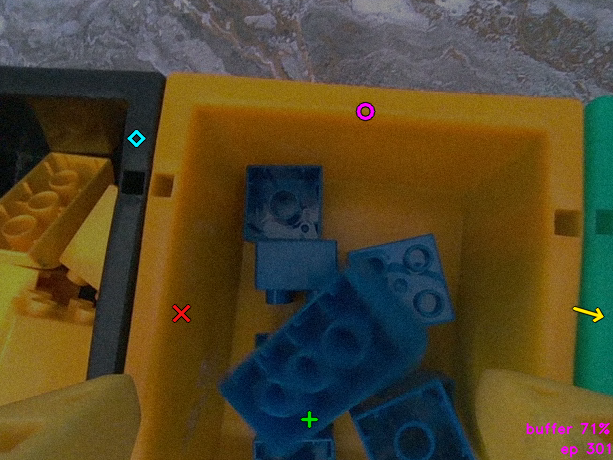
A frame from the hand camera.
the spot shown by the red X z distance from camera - 5.0 inches
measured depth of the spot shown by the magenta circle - 4.7 inches
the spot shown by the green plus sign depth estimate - 5.1 inches
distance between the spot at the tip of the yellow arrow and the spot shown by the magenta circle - 3.2 inches
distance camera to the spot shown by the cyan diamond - 4.9 inches
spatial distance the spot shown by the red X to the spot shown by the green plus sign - 2.0 inches
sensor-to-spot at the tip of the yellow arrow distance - 4.2 inches
